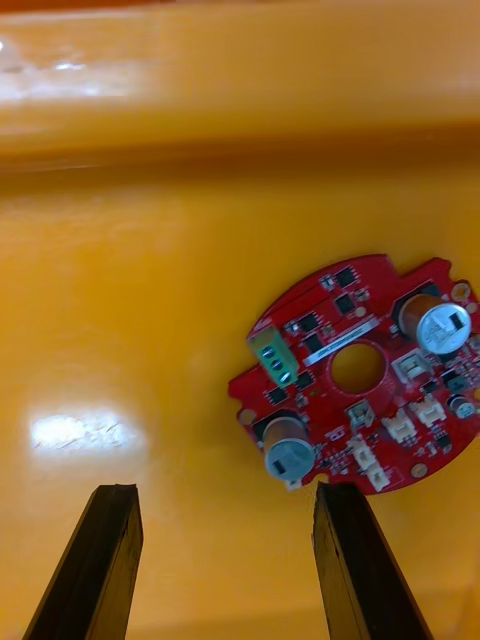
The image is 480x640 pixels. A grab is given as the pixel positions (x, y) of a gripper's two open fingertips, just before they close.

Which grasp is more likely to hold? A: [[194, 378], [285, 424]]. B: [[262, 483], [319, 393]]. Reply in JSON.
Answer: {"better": "B", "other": "finger_hits_object"}

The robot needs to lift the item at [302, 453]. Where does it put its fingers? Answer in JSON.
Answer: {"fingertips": [[231, 446], [339, 428]]}

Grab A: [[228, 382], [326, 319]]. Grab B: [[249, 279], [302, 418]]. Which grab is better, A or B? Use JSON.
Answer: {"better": "A", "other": "blocked"}

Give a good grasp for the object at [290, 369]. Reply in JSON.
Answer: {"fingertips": [[236, 374], [315, 324]]}

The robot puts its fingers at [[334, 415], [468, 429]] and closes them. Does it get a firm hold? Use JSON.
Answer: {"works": false, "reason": "slips"}

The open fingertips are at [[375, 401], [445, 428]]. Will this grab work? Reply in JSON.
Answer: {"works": false, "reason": "slips"}

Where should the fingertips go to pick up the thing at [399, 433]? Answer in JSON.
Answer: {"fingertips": [[391, 385], [429, 444]]}

